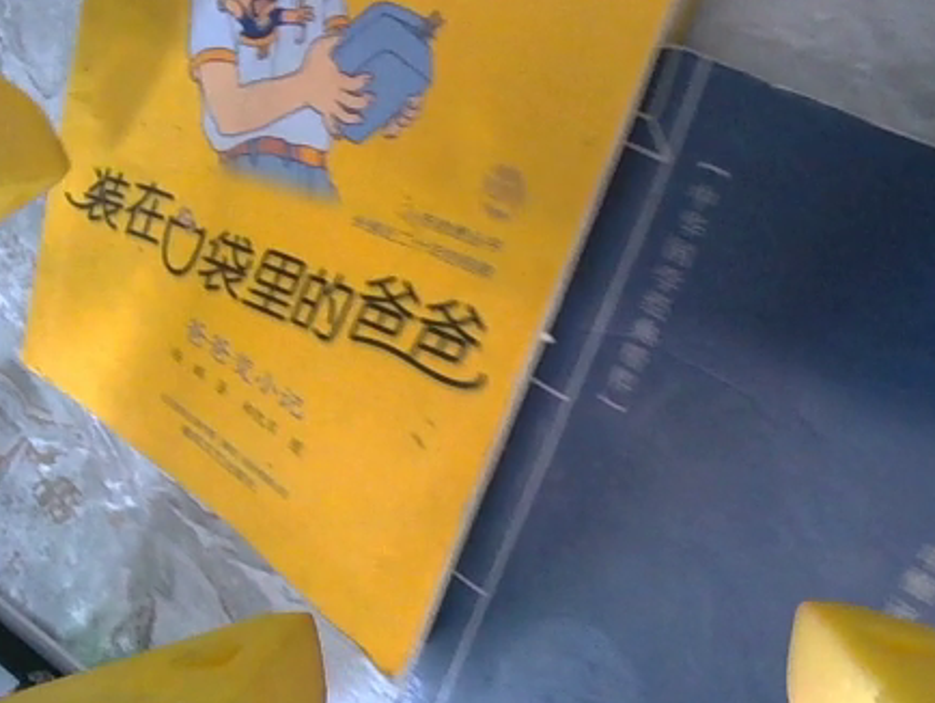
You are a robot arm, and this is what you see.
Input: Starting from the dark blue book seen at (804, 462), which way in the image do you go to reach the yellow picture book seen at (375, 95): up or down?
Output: up
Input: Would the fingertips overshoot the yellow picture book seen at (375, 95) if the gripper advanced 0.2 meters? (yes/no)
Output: yes
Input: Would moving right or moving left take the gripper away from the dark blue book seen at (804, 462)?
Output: left
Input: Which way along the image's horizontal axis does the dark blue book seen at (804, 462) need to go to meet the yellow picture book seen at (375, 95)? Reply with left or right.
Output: left
